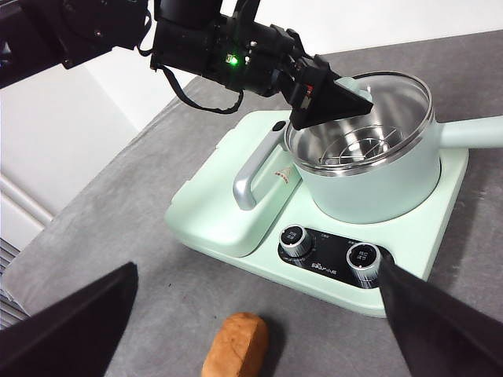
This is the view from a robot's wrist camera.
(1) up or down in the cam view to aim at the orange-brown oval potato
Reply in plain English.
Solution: Judging by the wrist camera, the tool tip reaches alignment with the orange-brown oval potato by moving down.
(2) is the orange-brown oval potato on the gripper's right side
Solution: no
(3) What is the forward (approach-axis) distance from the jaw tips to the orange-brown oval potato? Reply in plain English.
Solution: Looking down the gripper's axis, the fingertips are behind the orange-brown oval potato by 18.1 cm.
